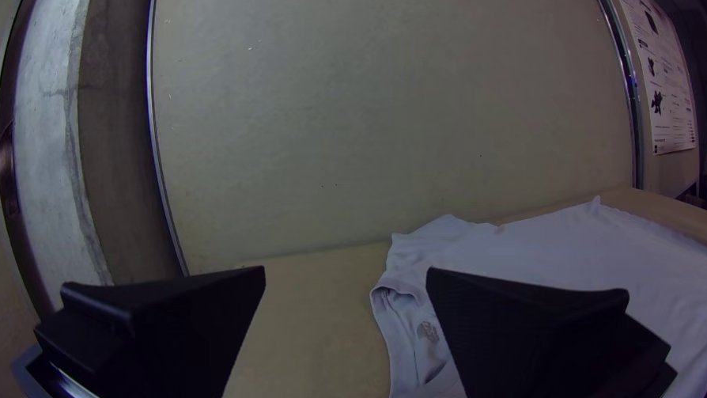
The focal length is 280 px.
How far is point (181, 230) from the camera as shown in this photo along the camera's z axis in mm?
560

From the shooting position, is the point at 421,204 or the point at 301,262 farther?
the point at 421,204

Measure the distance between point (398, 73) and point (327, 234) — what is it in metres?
0.374

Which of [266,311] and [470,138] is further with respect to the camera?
[470,138]

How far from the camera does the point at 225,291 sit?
71 millimetres

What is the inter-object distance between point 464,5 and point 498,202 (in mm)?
489

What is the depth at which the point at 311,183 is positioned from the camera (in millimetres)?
560

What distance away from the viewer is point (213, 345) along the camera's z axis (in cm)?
6.1

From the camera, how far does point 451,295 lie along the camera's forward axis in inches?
3.30

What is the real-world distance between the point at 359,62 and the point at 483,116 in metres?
0.298

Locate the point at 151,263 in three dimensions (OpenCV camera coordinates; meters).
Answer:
(-0.468, 0.149, 0.495)

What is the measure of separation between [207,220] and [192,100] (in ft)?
0.904

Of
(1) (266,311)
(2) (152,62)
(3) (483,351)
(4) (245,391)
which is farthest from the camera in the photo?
(2) (152,62)

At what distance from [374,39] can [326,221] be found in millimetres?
405

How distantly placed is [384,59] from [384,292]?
1.478ft

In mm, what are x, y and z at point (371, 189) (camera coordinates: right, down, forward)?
(37, -20, 568)

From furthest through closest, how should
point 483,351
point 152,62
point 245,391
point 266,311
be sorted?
point 152,62 → point 266,311 → point 245,391 → point 483,351

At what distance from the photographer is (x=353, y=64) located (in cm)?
51.8

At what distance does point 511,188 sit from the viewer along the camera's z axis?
581mm

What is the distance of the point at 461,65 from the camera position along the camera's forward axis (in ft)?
1.728

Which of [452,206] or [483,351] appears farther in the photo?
[452,206]

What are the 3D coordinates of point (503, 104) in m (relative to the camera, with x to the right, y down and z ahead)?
(0.351, -0.221, 0.545)

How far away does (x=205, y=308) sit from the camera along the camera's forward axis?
6.0 centimetres
